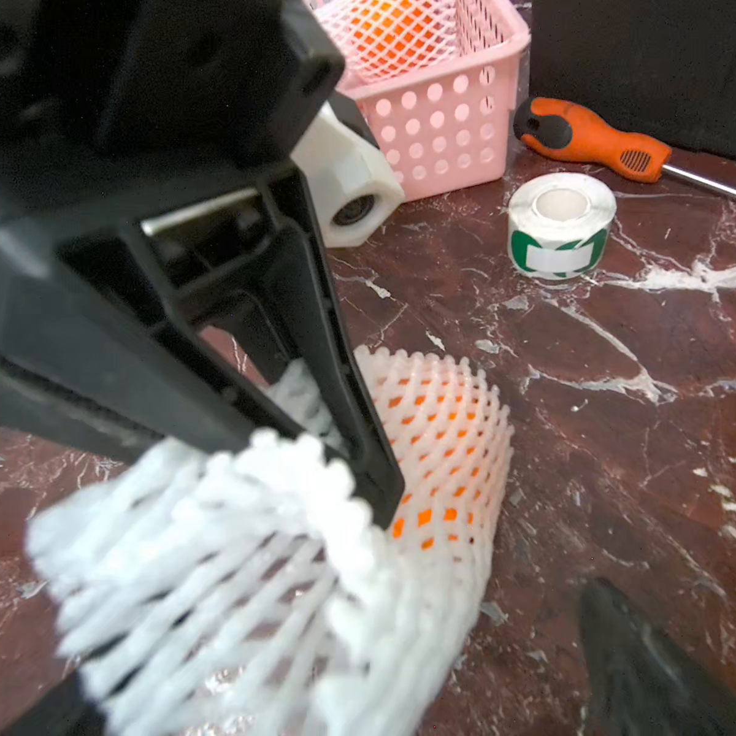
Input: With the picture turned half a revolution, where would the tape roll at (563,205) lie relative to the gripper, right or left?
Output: left
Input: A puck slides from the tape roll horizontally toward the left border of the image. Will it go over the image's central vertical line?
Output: yes
